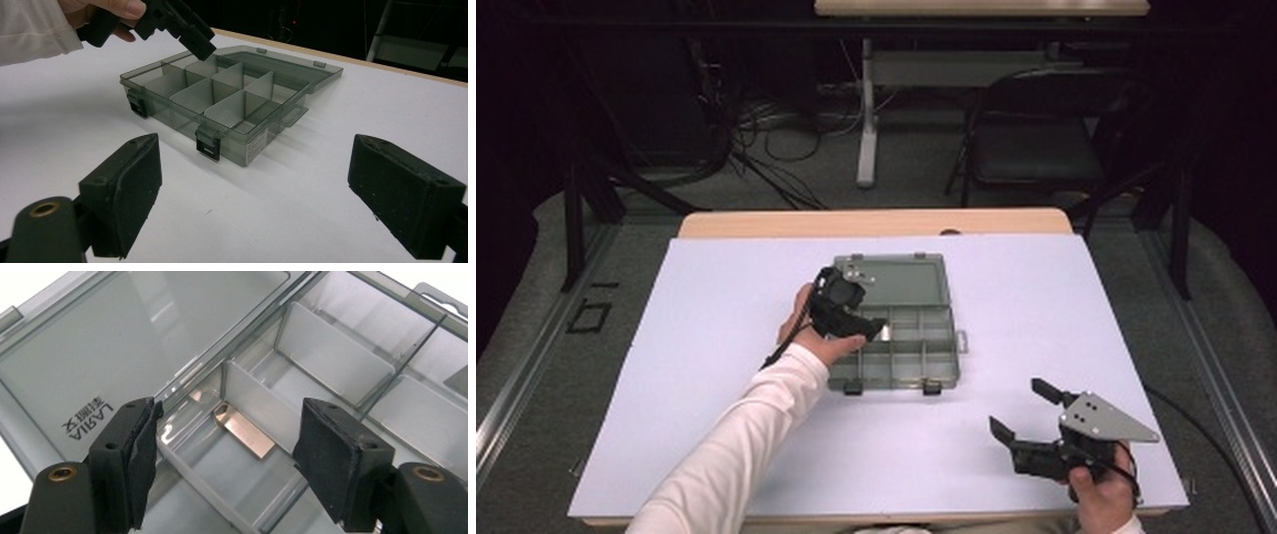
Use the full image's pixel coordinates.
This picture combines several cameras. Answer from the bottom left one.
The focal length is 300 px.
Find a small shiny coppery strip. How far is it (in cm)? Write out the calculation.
Pixel: (245, 432)
Opposite edges: (217, 408), (268, 452)
Size in pixels = sqrt((268 - 217)^2 + (452 - 408)^2) = 67 px
Actual size ≈ 3.8 cm
Depth = focal length * actual size / size in pixels = 300 * 3.8 / 67 = 17.0 cm
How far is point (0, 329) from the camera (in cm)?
19.0
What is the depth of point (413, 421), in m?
0.148
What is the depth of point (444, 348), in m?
0.159
